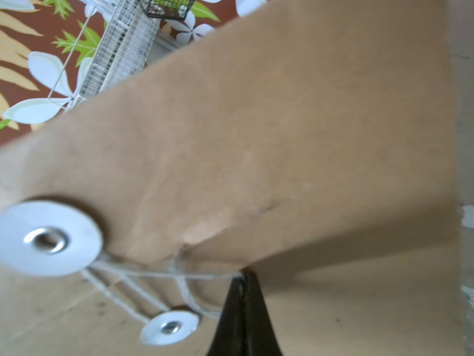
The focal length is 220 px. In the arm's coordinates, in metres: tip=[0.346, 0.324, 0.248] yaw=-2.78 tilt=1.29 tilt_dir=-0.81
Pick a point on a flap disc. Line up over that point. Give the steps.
Flap disc: at (45, 237)
Where the gripper would land: (243, 285)
Gap right in the picture ~ -0.004 m
Gap up in the picture ~ 0.005 m
Picture right, in the arm's axes = (cos(yaw), sin(yaw)) = (cos(-2.78), sin(-2.78)) = (-0.935, -0.354)
Picture up, in the arm's axes = (-sin(yaw), cos(yaw)) = (0.354, -0.935)
Move = gap right * picture right + gap up * picture up = -0.004 * (-0.935, -0.354) + 0.005 * (0.354, -0.935) = (0.006, -0.003) m
New position = tip + move = (0.346, 0.324) + (0.006, -0.003) = (0.352, 0.321) m
Distance to move = sqrt(0.006**2 + (-0.003)**2) = 0.007 m
Lined up already (within 0.02 m)? 0.007 < 0.02, so yes
